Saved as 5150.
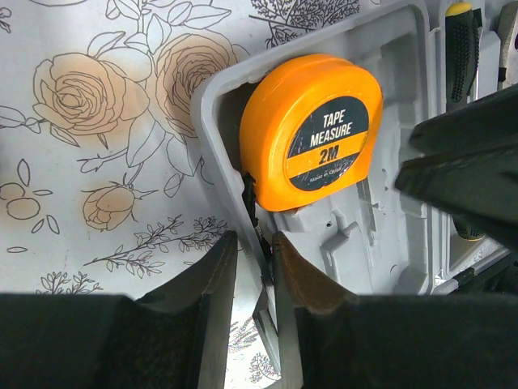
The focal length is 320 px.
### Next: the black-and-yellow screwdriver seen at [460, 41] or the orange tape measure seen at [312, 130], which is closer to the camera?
the orange tape measure

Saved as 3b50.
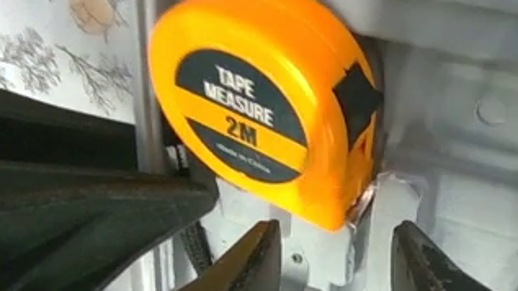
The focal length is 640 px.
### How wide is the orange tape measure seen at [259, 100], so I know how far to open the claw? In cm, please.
6.2 centimeters

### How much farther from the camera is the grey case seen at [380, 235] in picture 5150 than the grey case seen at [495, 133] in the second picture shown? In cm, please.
4.3 centimeters

